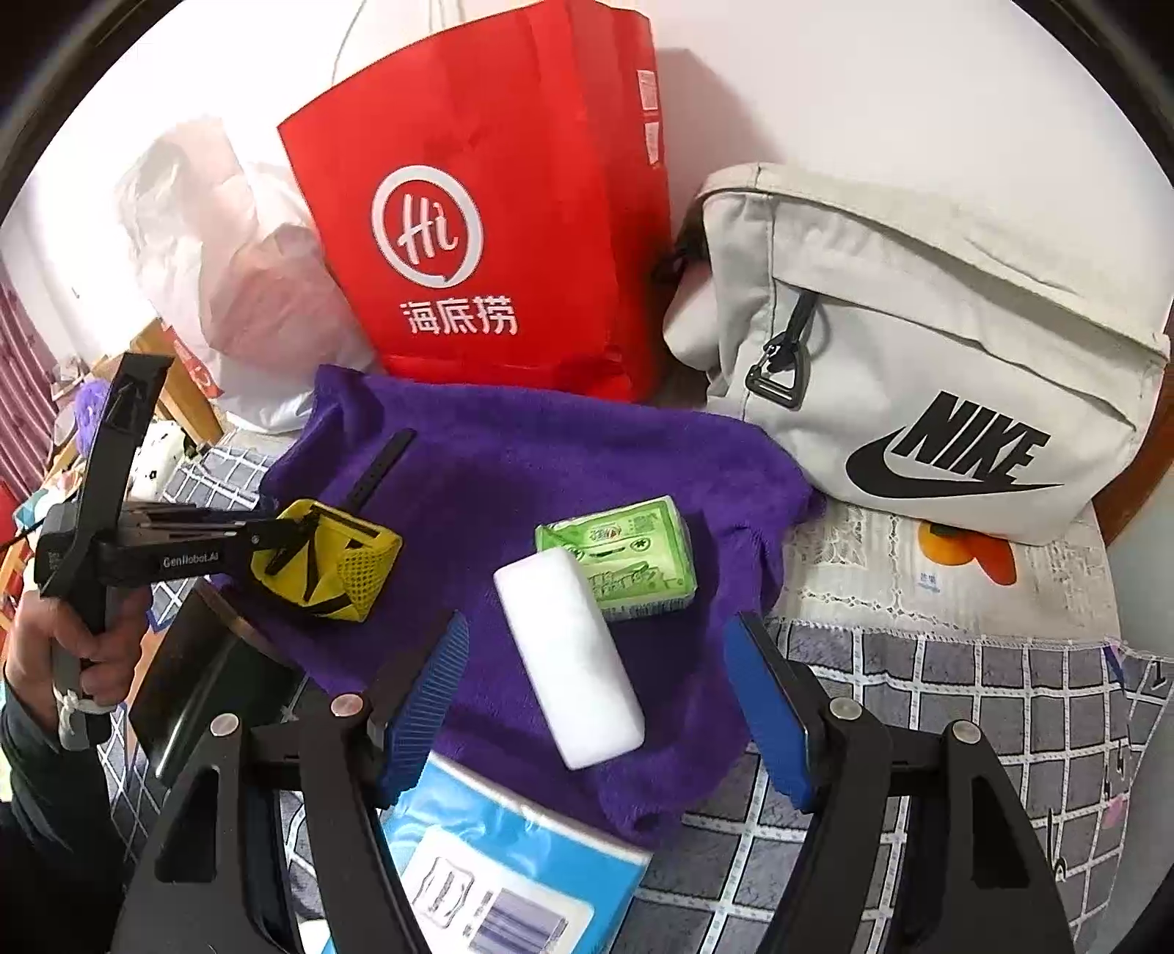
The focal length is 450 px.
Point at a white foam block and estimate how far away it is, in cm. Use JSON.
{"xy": [585, 693], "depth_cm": 14.7}
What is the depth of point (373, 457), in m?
0.324
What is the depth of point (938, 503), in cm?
20.3
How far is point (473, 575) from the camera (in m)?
0.247
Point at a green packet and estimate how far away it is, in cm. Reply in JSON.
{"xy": [633, 555], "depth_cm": 21.2}
